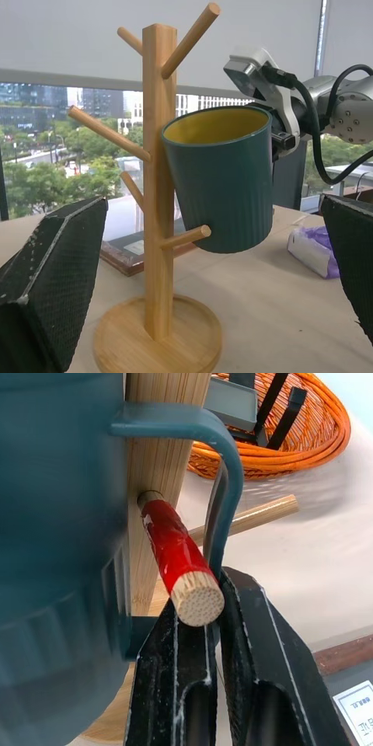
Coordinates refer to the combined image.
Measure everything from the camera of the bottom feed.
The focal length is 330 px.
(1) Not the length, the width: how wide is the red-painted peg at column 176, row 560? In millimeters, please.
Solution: 10mm
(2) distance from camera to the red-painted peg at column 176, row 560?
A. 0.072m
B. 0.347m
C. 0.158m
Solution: A
